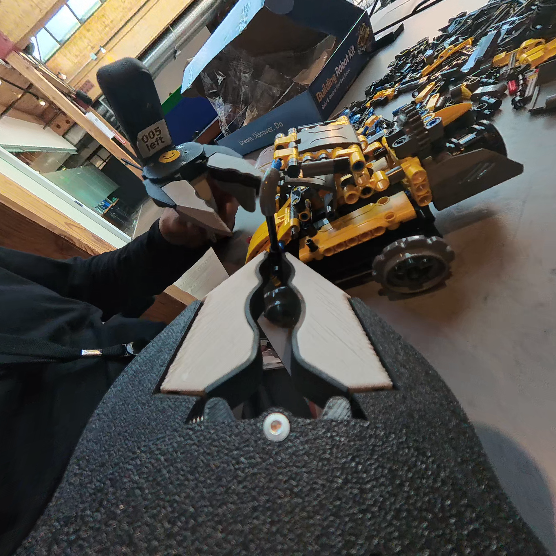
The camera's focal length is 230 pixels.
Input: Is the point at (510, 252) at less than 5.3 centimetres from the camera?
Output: Nope.
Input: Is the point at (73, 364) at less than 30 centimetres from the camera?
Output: Yep.
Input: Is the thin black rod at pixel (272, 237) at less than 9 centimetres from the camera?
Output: Nope.
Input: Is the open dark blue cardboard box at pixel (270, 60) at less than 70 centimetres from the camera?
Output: Yep.
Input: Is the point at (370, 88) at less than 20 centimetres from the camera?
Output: Nope.
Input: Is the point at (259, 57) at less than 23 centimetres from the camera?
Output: Nope.
